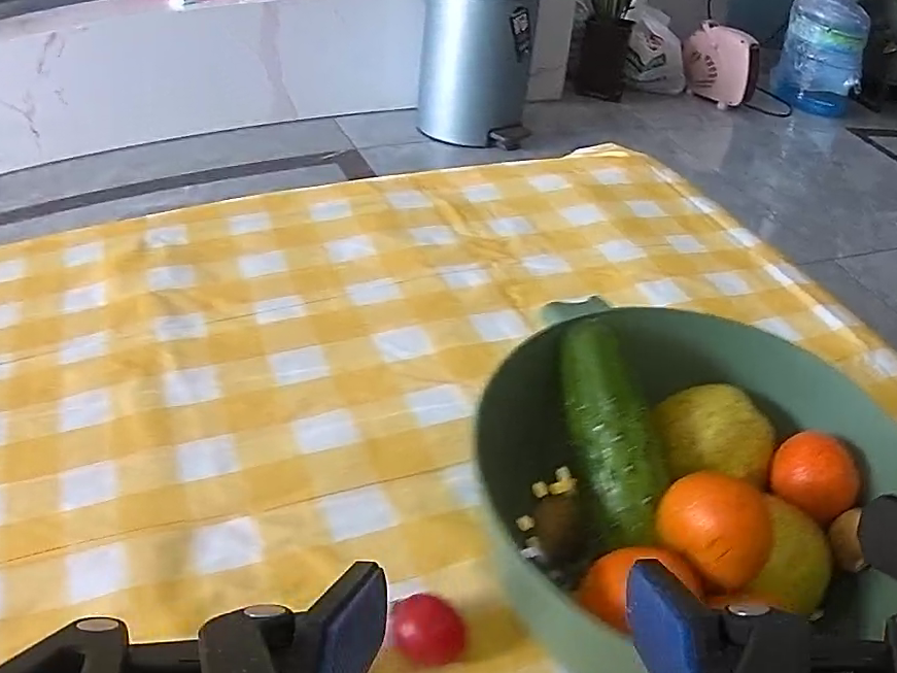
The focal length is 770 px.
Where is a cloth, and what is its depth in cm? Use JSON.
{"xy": [91, 377], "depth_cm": 39.5}
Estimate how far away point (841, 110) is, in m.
2.290
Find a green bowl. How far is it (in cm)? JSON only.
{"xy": [709, 326], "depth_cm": 36.7}
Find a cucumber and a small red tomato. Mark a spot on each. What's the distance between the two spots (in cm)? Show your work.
Cucumber: at (611, 439), depth ≈ 30.7 cm
Small red tomato: at (430, 630), depth ≈ 28.8 cm
Offset across the image ≈ 10.2 cm
Depth offset = 30.7 - 28.8 = 1.9 cm
Total distance = √(offset across the image² + depth offset²) = √(10.2² + 1.9²) = 10.4 cm
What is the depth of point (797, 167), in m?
1.873
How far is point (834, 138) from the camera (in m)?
2.129
